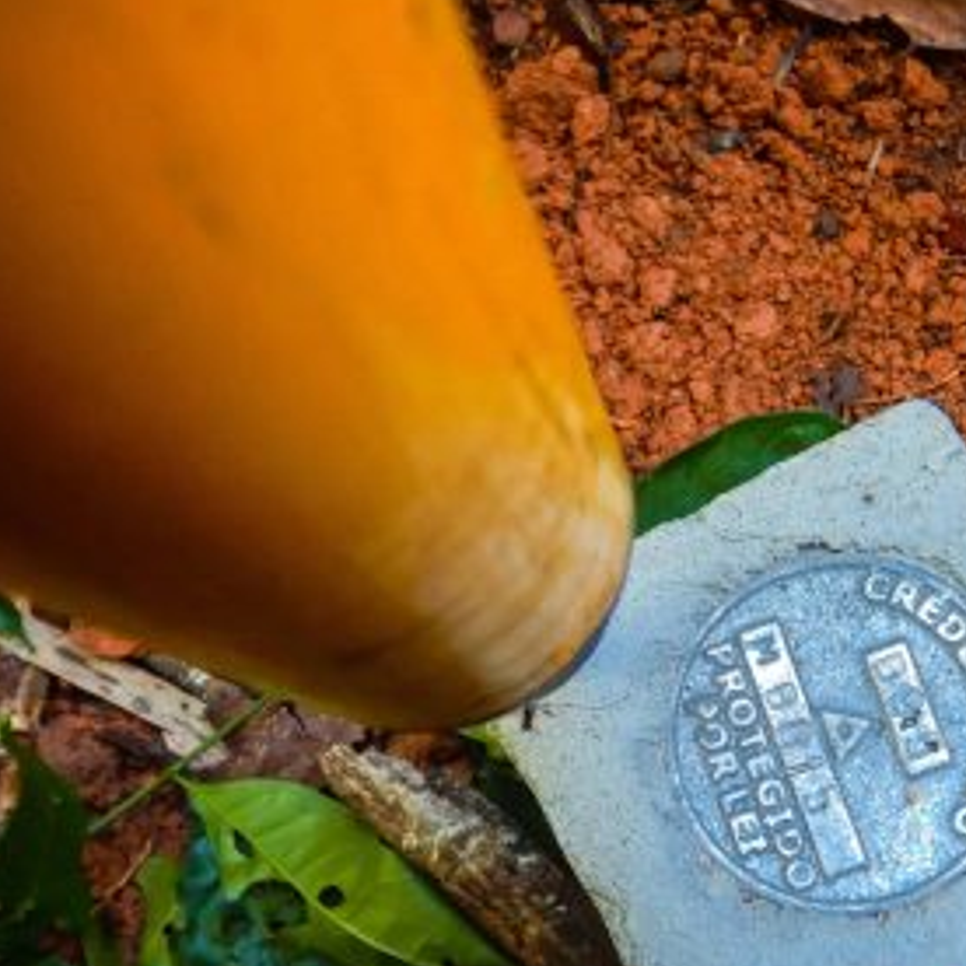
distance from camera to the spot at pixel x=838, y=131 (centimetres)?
38.5 cm.
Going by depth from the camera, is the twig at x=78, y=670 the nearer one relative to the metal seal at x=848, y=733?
No.
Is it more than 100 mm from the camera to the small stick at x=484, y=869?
Yes.
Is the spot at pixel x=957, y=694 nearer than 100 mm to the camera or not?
No.
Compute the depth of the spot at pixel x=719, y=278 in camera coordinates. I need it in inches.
14.8 in.
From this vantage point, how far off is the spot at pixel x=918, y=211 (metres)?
0.380 m.
